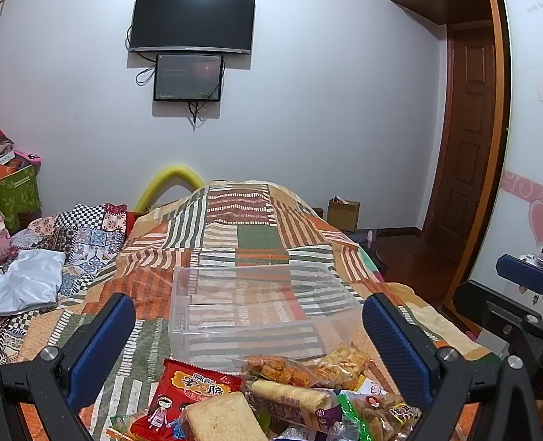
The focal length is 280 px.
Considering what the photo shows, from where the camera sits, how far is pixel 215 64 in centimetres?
138.0

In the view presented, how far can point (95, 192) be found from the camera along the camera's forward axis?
59.82 inches

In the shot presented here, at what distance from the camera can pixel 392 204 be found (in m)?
2.230

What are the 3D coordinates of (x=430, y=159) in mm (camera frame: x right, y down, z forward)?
(1468, -546, 2168)

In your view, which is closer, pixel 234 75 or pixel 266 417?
pixel 266 417

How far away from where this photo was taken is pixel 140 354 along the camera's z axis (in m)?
0.315

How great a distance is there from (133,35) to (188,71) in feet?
1.404

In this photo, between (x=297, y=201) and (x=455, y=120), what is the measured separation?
1.821 m

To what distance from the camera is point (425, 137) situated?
2061mm

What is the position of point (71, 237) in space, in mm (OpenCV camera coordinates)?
(-785, 70, 874)

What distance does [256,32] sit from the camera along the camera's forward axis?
142.3 cm

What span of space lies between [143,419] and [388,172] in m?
2.261

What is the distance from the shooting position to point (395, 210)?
2.263 metres

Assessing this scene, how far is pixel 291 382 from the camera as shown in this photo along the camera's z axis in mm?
253

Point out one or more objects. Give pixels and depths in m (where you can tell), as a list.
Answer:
- patchwork quilt (240, 232): 0.701 m
- red packet (196, 393): 0.227 m
- clear plastic bin (258, 308)

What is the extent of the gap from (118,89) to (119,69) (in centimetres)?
12.4

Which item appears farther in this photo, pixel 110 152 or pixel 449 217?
pixel 449 217

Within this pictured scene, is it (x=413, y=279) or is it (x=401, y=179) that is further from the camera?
(x=401, y=179)
